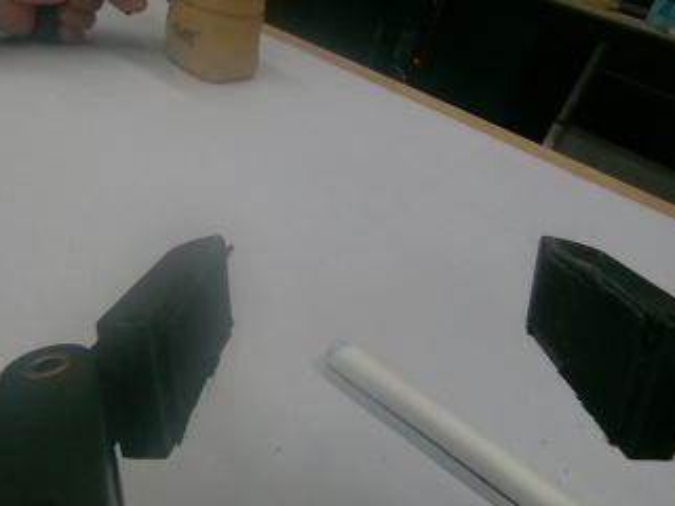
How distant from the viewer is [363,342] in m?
0.205

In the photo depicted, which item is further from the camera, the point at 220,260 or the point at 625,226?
the point at 625,226

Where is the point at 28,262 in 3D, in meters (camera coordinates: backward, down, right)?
(-0.199, 0.004, -0.133)

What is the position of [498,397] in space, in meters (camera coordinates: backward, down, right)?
(-0.198, 0.063, 0.070)

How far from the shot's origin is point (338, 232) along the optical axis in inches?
10.47

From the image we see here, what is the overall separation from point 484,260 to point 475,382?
0.096m

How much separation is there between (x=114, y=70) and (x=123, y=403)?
38.2 cm

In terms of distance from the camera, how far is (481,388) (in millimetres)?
199

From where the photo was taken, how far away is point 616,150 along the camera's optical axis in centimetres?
149.5

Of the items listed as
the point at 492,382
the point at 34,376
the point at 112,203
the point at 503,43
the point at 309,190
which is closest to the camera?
the point at 34,376

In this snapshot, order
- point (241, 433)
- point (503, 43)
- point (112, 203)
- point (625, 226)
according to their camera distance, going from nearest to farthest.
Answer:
point (241, 433) → point (112, 203) → point (625, 226) → point (503, 43)

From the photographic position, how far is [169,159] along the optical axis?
0.943 feet

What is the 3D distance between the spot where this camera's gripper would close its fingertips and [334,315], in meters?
0.105

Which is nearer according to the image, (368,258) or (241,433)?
(241,433)

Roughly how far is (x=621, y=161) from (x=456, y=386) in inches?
63.71

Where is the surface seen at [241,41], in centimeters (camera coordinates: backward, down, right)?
(-39.5, -18.3, -8.2)

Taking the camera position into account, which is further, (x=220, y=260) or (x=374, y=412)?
(x=374, y=412)

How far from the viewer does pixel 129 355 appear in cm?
6.5

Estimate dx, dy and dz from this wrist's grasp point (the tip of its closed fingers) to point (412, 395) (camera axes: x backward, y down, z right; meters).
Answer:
(-0.068, 0.050, 0.019)

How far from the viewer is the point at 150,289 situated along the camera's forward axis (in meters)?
0.073

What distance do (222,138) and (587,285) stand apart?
287 mm

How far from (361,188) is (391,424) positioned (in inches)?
6.82

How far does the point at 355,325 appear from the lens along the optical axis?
8.35 inches

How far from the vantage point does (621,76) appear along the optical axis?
4.552 ft

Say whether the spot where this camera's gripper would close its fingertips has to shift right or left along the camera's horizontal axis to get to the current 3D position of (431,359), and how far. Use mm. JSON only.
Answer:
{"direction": "right", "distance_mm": 32}

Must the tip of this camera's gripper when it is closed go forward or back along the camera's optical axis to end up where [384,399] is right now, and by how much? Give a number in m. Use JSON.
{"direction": "forward", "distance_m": 0.068}

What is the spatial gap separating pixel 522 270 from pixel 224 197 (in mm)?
183
